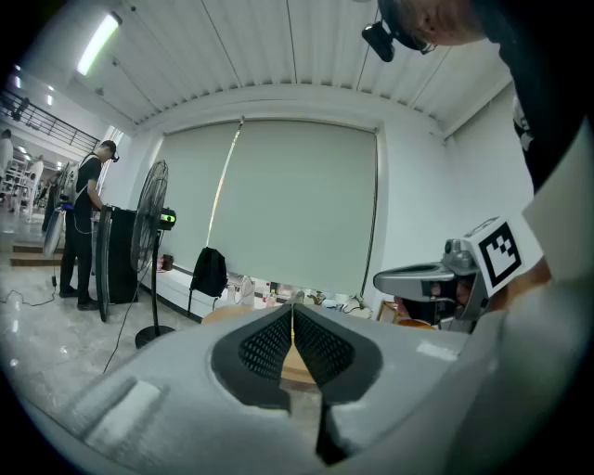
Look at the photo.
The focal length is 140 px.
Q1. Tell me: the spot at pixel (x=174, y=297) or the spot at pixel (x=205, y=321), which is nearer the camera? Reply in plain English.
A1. Of the spot at pixel (x=174, y=297) and the spot at pixel (x=205, y=321), the lower depth value goes to the spot at pixel (x=205, y=321).

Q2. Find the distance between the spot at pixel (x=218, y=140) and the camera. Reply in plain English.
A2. The camera is separated from the spot at pixel (x=218, y=140) by 5.3 ft.

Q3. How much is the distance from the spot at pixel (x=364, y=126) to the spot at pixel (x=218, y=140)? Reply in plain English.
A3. The Euclidean distance from the spot at pixel (x=364, y=126) to the spot at pixel (x=218, y=140) measures 6.5 ft.

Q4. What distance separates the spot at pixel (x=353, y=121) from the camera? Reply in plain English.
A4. Along the camera's viewing axis, the spot at pixel (x=353, y=121) is 4.7 ft out.

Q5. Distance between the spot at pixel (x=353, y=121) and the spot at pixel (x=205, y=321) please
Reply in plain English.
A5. In the real scene, the spot at pixel (x=353, y=121) and the spot at pixel (x=205, y=321) are separated by 8.2 ft, point to point.

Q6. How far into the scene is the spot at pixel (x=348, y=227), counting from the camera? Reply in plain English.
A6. The spot at pixel (x=348, y=227) appears at a camera distance of 4.6 ft.

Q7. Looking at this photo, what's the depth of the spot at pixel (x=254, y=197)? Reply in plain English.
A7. Relative to the camera, the spot at pixel (x=254, y=197) sits at a depth of 4.9 ft.

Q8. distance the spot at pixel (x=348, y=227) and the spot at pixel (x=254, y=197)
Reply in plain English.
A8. From the spot at pixel (x=348, y=227) to the spot at pixel (x=254, y=197) it is 3.4 ft.

